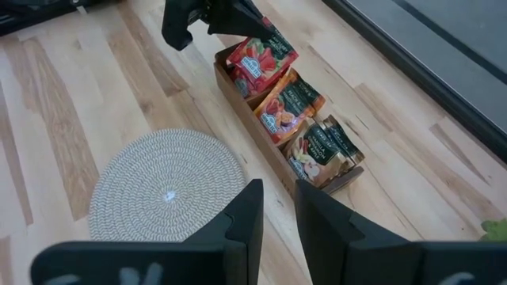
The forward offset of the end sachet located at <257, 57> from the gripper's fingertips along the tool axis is 27 cm.
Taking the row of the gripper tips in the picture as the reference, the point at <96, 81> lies above it.
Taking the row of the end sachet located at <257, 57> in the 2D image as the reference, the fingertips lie below it.
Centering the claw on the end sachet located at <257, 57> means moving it 1 cm to the left and 4 cm up.
